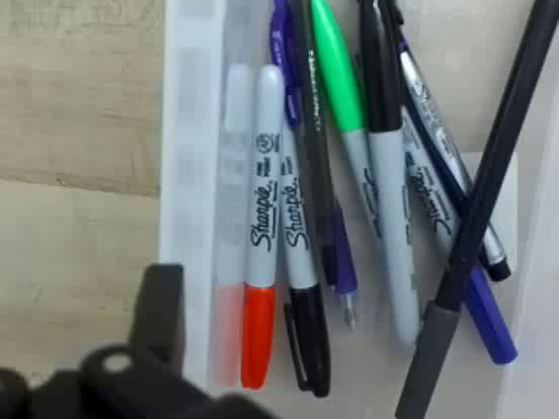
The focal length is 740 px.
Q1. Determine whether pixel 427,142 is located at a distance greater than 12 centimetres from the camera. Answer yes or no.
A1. yes

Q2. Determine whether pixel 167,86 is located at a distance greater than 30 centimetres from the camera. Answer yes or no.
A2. no

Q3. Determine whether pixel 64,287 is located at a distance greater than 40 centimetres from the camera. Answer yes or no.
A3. no

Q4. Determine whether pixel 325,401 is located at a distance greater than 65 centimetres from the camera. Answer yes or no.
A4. no

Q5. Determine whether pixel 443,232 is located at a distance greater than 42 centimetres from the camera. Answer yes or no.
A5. no

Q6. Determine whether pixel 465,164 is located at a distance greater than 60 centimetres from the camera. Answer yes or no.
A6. no

